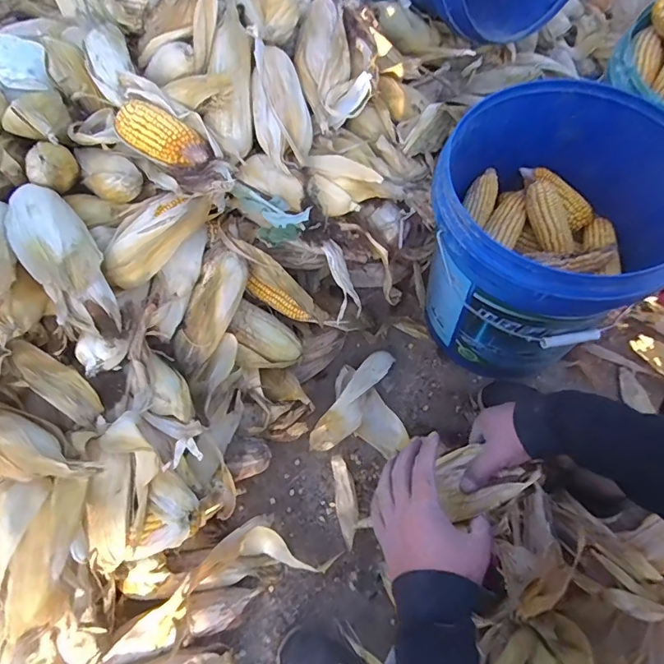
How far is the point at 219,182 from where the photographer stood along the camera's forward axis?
0.546 m

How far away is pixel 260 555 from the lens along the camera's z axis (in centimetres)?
69.9

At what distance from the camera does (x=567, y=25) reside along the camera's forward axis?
1.040 metres

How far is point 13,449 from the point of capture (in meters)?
0.507

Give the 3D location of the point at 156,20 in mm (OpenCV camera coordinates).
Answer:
(-230, -408, 621)

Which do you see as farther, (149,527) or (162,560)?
(162,560)

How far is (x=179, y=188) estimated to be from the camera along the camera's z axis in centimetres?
54.0

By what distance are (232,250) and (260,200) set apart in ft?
0.281

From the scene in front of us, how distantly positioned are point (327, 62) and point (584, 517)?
697 millimetres

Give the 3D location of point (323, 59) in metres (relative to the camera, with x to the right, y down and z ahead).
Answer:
(-0.011, -0.352, 0.611)

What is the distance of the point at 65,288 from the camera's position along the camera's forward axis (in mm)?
493

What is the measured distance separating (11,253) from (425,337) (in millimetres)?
654

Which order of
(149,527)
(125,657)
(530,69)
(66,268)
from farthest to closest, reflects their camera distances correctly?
1. (530,69)
2. (125,657)
3. (149,527)
4. (66,268)

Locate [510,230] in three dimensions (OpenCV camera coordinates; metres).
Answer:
(0.297, -0.169, 0.785)

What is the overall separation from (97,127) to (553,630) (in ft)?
2.866

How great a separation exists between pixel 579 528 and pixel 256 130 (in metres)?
0.680

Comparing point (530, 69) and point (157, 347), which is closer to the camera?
point (157, 347)

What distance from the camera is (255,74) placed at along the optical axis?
0.599 meters

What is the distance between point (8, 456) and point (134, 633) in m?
0.324

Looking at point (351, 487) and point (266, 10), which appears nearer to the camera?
point (266, 10)

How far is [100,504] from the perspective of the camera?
0.554 metres

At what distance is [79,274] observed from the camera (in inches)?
19.74

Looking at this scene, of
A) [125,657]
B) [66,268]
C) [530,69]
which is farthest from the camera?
[530,69]
